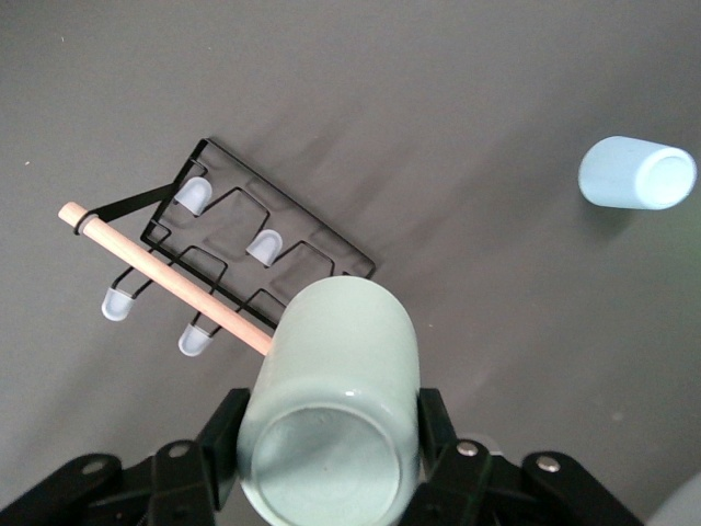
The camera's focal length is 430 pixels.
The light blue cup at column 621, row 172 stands 9 cm high.
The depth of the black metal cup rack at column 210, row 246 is 46 cm.
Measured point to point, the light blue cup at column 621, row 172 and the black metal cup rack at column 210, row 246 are 42 cm apart.
